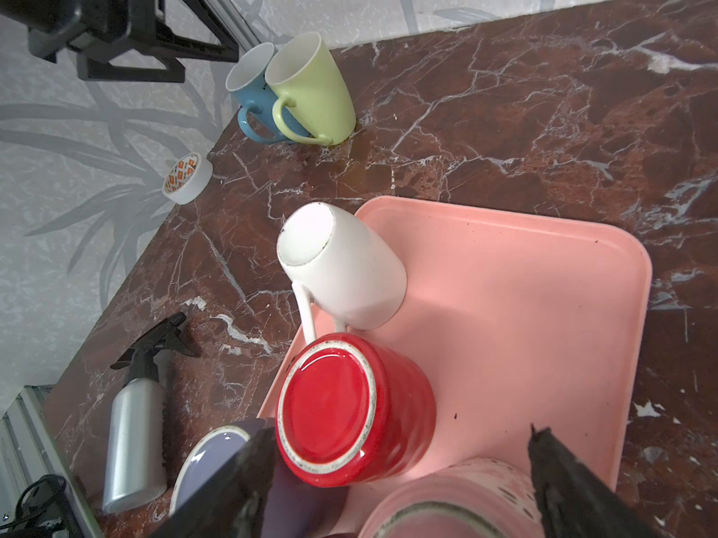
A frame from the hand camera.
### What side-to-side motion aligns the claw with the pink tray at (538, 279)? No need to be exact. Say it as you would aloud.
twelve centimetres right

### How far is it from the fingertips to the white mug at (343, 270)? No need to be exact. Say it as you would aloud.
fourteen centimetres

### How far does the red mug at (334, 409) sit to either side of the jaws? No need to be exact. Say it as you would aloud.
four centimetres left

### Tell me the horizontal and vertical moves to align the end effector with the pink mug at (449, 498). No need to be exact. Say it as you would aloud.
two centimetres right, three centimetres down

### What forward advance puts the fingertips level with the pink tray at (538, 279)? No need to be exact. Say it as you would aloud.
sixteen centimetres

